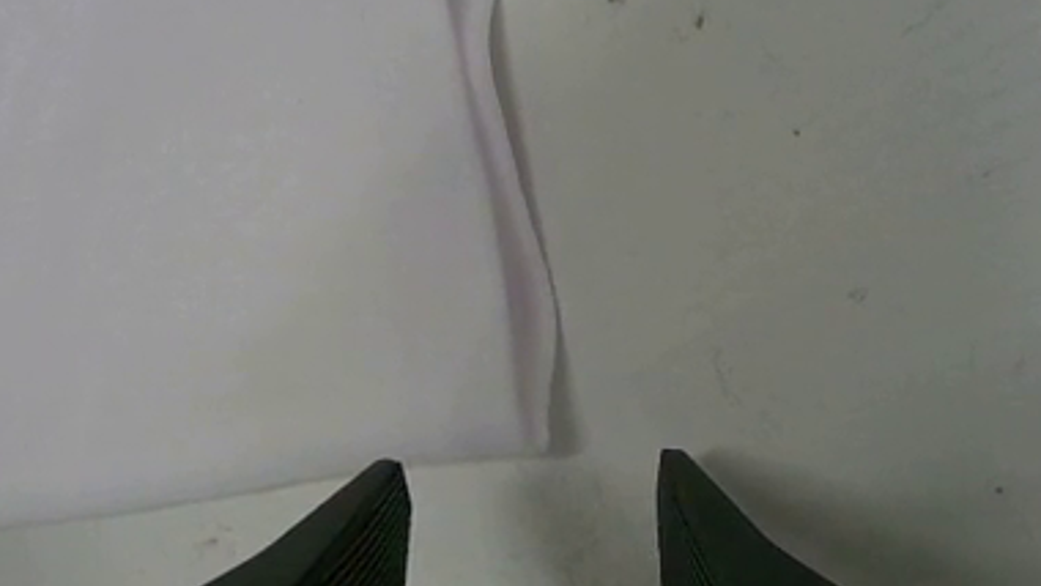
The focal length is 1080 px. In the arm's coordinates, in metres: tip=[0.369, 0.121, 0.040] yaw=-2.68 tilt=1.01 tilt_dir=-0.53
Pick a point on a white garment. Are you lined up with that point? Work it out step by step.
White garment: at (162, 217)
Going straight down, the gripper lands at: (619, 455)
Offset right in the picture ≈ -0.122 m
Offset up in the picture ≈ 0.040 m
Picture right, in the arm's axes = (cos(yaw), sin(yaw)) = (cos(-2.68), sin(-2.68)) = (-0.895, -0.445)
Picture up, in the arm's axes = (-sin(yaw), cos(yaw)) = (0.445, -0.895)
Move = offset right × picture right + offset up × picture up = -0.122 × (-0.895, -0.445) + 0.040 × (0.445, -0.895) = (0.127, 0.018) m
New position = tip + move = (0.369, 0.121) + (0.127, 0.018) = (0.496, 0.139) m
Length of the move = √(0.127² + 0.018²) = 0.128 m
Lined up (within 0.02 m)? 0.128 ≥ 0.02, so no
